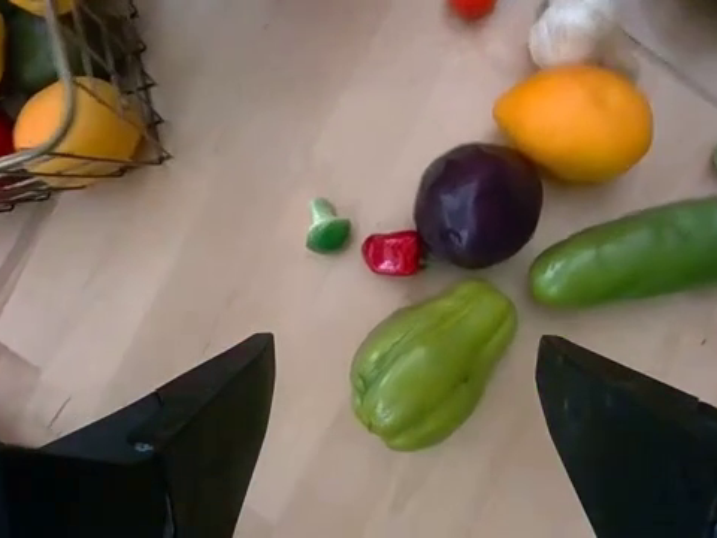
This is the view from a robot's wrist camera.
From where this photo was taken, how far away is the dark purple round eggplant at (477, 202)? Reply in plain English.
It's roughly 241 mm from the lens.
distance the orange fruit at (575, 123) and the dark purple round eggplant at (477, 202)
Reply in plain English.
approx 61 mm
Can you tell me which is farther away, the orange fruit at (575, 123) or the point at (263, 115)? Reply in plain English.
Looks like the point at (263, 115).
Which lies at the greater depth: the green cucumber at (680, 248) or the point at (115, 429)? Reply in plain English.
Looks like the green cucumber at (680, 248).
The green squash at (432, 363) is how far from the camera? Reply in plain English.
Around 237 mm.
